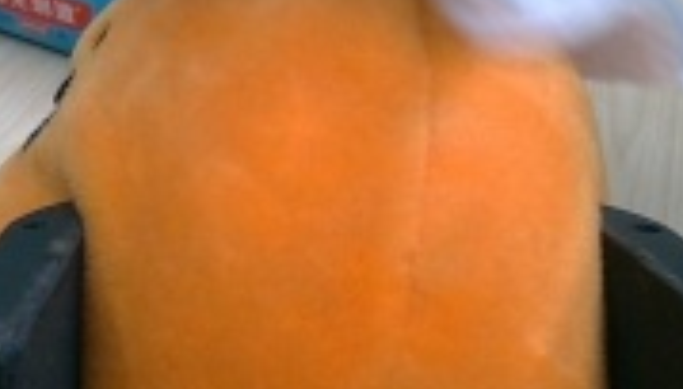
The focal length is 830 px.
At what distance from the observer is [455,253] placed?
80 millimetres

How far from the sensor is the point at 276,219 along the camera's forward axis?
3.11 inches

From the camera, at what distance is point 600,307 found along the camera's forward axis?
90 millimetres

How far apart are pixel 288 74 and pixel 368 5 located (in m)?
0.012

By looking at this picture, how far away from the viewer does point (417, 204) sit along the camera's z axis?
0.080 metres

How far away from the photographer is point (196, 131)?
82 mm

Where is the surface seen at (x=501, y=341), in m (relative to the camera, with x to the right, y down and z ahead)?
(0.015, 0.014, 0.079)

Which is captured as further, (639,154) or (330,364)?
(639,154)

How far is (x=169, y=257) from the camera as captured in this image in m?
0.080

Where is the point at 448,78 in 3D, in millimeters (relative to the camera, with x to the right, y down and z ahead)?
(11, -12, 85)

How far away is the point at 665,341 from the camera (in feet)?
0.272

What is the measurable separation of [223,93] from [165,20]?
13 mm

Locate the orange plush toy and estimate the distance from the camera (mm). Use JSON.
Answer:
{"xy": [333, 318], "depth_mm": 77}

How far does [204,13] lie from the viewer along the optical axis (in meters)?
0.088
